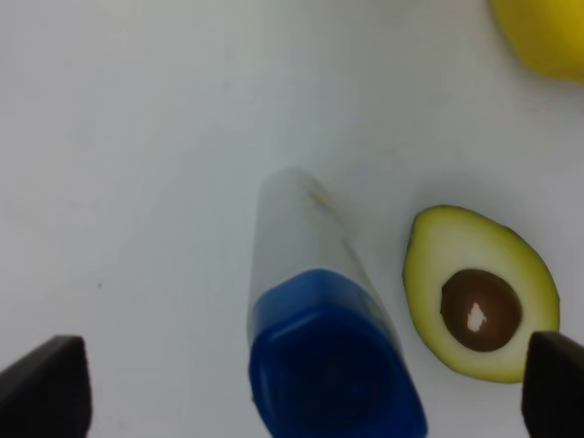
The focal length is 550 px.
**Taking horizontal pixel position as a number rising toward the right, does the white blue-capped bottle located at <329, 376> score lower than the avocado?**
Yes.

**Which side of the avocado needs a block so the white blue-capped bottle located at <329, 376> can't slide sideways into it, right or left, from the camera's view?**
Left.

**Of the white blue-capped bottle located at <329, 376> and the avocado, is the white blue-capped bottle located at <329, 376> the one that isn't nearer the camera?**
No.

